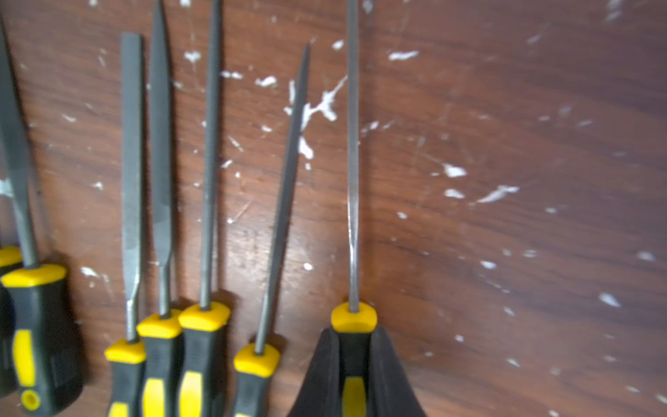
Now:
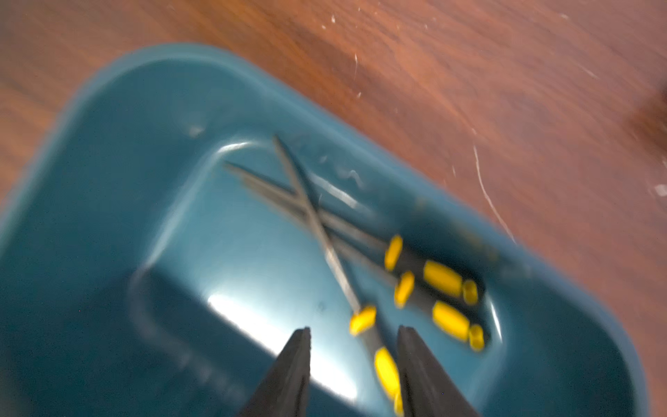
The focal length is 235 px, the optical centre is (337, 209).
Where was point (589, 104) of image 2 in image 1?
out of view
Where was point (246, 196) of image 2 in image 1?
out of view
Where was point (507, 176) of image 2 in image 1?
out of view
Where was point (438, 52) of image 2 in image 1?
out of view
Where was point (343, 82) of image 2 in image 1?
out of view
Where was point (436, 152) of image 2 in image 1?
out of view
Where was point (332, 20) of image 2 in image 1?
out of view
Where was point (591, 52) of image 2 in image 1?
out of view
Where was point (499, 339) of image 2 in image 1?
out of view
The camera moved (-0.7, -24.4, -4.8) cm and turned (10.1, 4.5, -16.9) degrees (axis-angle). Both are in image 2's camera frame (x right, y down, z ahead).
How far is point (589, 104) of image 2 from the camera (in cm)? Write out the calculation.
In image 1: out of view, so can't triangulate
Depth ≈ 15.9 cm
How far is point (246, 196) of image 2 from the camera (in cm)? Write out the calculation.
In image 1: out of view, so can't triangulate
Depth ≈ 15.4 cm
